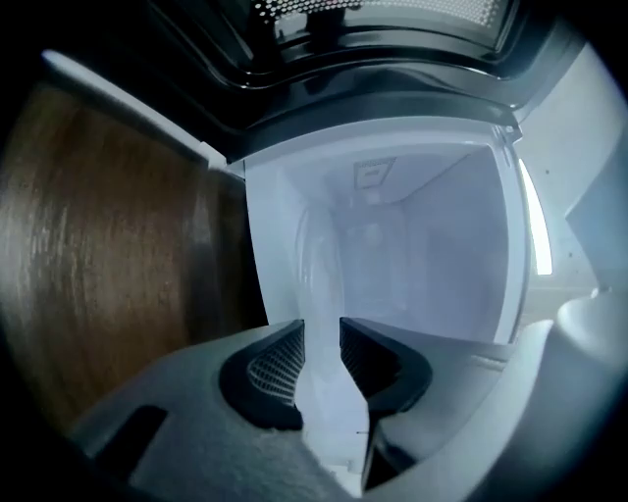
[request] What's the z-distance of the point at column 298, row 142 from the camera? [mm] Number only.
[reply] 91
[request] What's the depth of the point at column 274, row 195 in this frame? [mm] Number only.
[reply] 108
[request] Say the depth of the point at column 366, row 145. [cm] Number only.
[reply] 9.0
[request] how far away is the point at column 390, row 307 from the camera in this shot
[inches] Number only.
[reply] 13.9
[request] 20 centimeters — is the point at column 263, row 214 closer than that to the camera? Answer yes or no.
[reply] Yes.
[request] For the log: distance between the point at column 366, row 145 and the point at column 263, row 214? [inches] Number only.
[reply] 3.6
